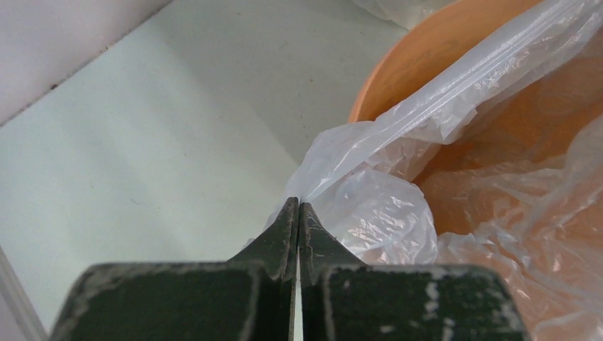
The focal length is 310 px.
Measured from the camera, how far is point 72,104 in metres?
0.479

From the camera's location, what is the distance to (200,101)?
1.514 feet

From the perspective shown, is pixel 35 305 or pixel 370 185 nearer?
pixel 370 185

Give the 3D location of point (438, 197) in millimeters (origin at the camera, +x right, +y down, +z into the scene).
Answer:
(134, 25, 302)

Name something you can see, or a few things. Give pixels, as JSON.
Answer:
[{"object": "thin blue-grey film bag", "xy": [384, 213]}]

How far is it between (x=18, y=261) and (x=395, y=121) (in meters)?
0.580

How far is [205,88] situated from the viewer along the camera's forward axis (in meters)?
0.463

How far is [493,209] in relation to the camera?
0.261 metres

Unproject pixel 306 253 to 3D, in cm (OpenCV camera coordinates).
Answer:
(0.1, 2.3, 8.5)

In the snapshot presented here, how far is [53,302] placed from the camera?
1.447ft

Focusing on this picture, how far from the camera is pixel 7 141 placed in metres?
0.480

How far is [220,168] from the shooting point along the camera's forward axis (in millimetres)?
446

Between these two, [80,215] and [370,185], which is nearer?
[370,185]

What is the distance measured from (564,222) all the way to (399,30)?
0.339 metres

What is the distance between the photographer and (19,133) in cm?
48.0

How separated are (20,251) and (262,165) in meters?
0.387

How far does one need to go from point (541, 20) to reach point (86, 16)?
0.525m

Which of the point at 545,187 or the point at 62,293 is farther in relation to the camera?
the point at 62,293
